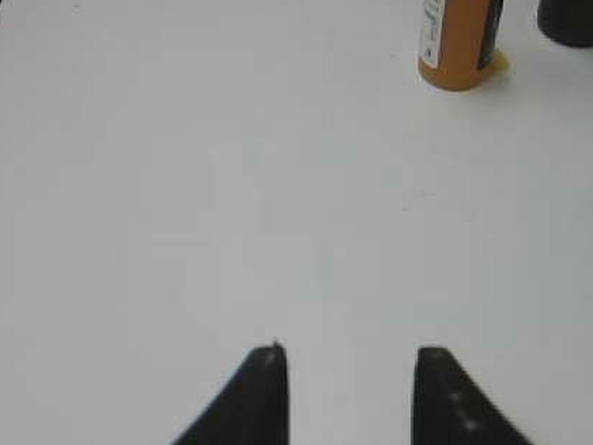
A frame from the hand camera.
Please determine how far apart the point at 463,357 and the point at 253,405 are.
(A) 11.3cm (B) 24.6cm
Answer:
B
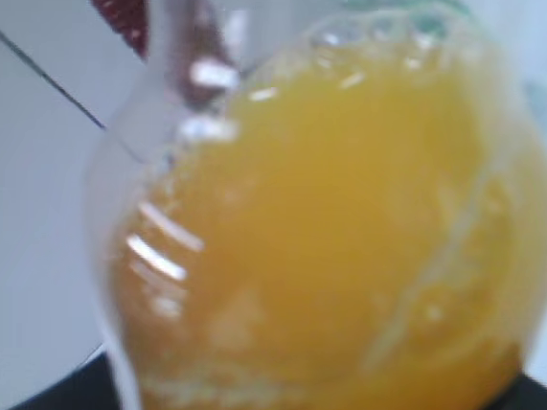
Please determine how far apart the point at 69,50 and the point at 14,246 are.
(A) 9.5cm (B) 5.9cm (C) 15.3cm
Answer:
C
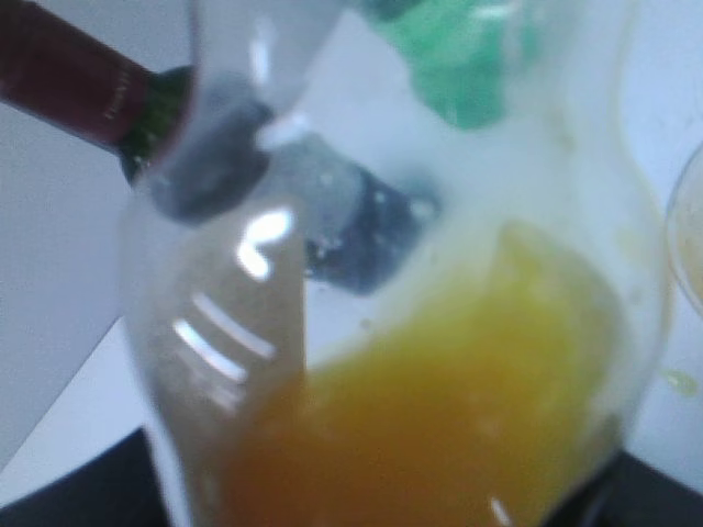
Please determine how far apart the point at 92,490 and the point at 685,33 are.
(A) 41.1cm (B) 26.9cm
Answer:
B
